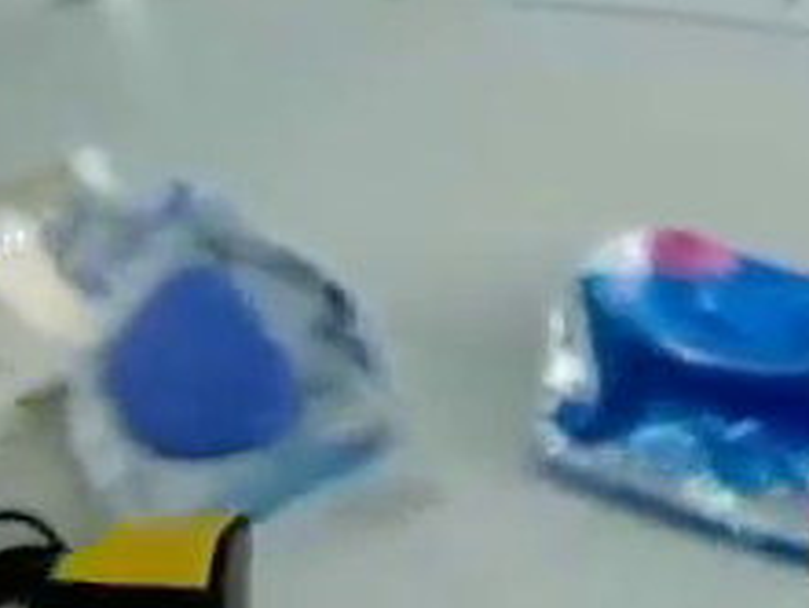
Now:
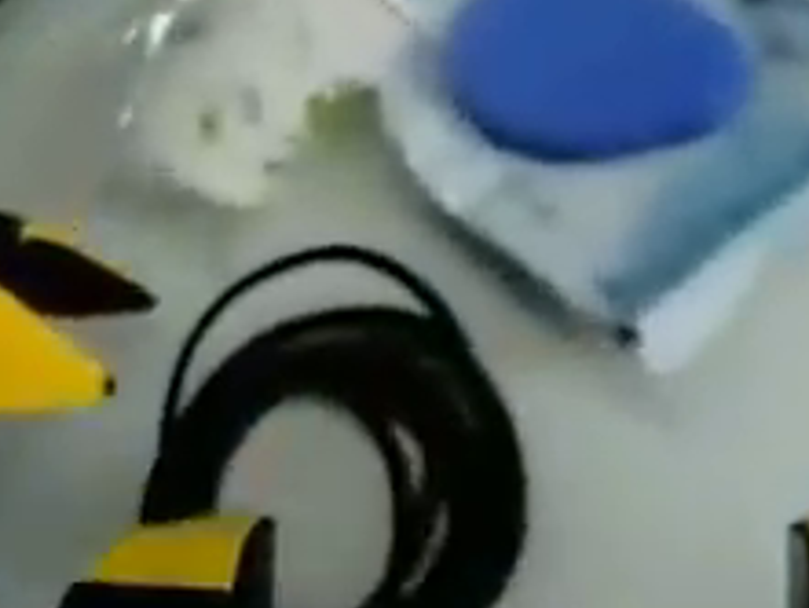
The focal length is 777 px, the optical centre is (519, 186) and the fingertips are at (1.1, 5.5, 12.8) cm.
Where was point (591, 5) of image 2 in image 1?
[210, 329]
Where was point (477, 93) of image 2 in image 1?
[126, 397]
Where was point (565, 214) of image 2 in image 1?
[156, 504]
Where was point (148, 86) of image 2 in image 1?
out of view
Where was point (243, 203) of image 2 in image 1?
out of view
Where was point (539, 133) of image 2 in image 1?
[154, 438]
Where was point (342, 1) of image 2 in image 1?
[51, 308]
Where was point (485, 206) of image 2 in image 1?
[114, 489]
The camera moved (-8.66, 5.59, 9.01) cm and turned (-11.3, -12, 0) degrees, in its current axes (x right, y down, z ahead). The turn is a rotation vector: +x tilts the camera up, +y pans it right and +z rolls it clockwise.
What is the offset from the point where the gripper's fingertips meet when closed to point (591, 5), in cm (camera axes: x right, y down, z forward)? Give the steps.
Same point in image 1: (210, 329)
Lens distortion: too large to triangulate
Depth by eye: about 24.1 cm
Right of the camera = (x - centre x) * depth / focal length = (591 - 519) * 24.1 / 777 = 2.2 cm
Down from the camera = (y - centre y) * depth / focal length = (5 - 186) * 24.1 / 777 = -5.6 cm
From the fingertips = (right, down, depth) - fingertips = (2.2, -5.6, 24.1) - (1.1, 5.5, 12.8) = (1.1, -11.1, 11.3) cm
Is that point where the fingertips would close? no
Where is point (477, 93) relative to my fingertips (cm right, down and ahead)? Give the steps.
Same point in image 1: (126, 397)
Lens distortion: too large to triangulate
Depth by eye: about 23.1 cm
Right of the camera = (x - centre x) * depth / focal length = (477 - 519) * 23.1 / 777 = -1.2 cm
Down from the camera = (y - centre y) * depth / focal length = (93 - 186) * 23.1 / 777 = -2.8 cm
From the fingertips = (right, down, depth) - fingertips = (-1.2, -2.8, 23.1) - (1.1, 5.5, 12.8) = (-2.3, -8.3, 10.3) cm
Is that point where the fingertips would close? no
